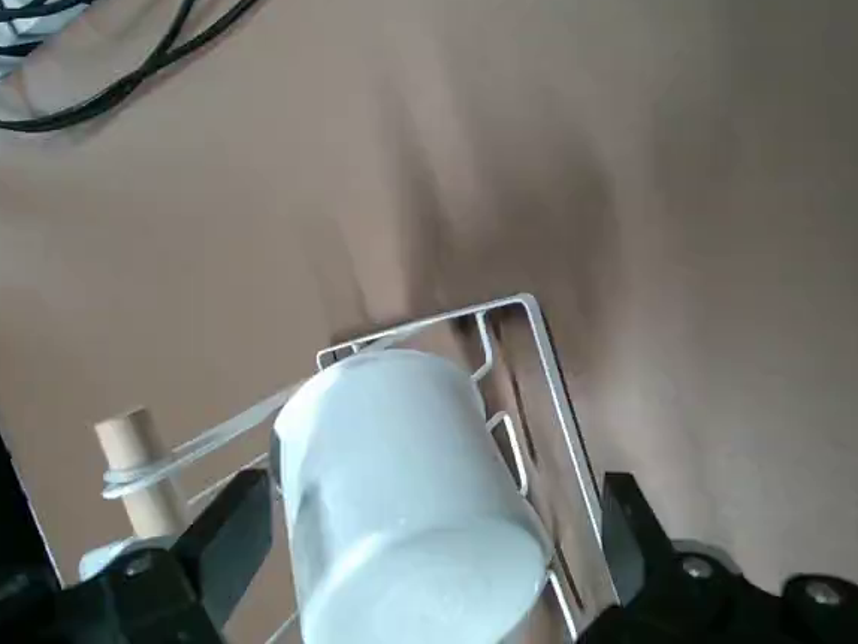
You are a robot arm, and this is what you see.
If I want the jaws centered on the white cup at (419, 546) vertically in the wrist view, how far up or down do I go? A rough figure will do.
4mm down
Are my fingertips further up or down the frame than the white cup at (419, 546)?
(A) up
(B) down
(A)
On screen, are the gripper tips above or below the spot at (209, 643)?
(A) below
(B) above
(B)
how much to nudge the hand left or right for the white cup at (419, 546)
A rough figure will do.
3mm to the left
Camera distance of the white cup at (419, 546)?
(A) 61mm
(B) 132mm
(B)
